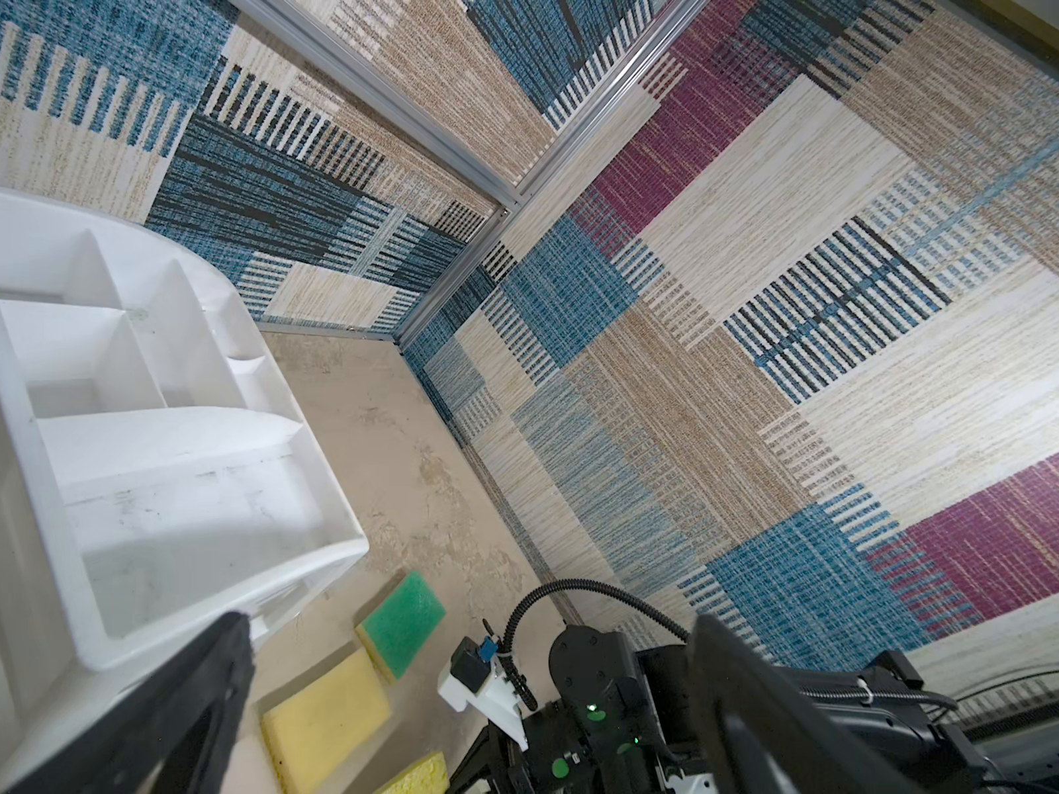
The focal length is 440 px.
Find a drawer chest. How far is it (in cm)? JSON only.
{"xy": [66, 427], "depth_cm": 17.9}
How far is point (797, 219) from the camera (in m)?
0.670
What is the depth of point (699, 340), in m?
0.744
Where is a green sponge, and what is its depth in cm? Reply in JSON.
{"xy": [402, 618], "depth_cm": 54.4}
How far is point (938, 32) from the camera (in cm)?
58.3
